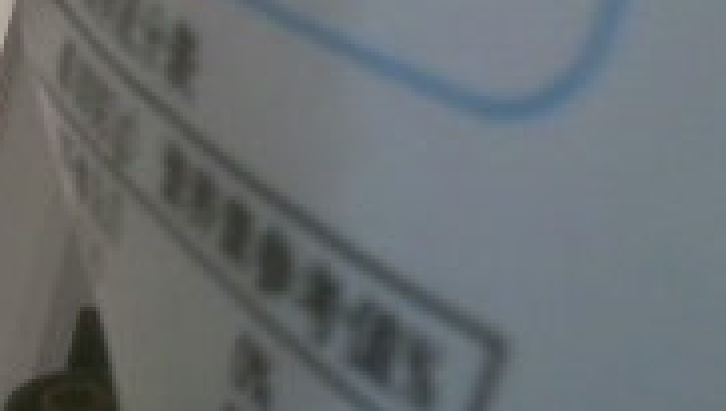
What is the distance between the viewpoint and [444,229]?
52mm

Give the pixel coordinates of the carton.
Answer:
(576, 125)

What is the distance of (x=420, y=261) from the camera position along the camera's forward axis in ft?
0.174

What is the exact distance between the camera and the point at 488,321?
53 millimetres

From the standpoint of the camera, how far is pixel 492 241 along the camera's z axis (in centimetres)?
5.2
